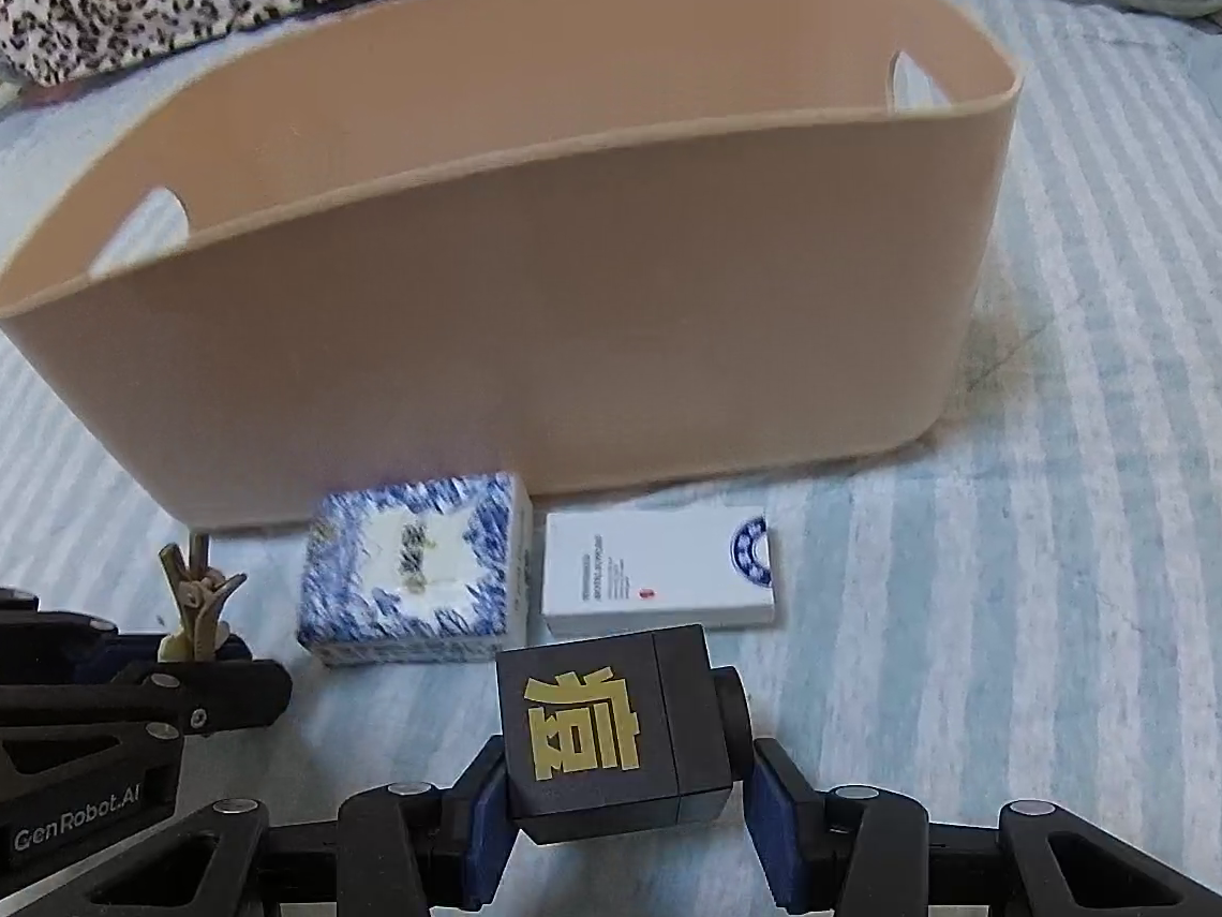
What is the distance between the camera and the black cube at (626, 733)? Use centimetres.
12.3 centimetres
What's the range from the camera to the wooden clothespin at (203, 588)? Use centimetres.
17.6 centimetres
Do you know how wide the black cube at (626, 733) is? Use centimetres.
3.9 centimetres
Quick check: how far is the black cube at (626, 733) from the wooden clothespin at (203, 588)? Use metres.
0.119 metres
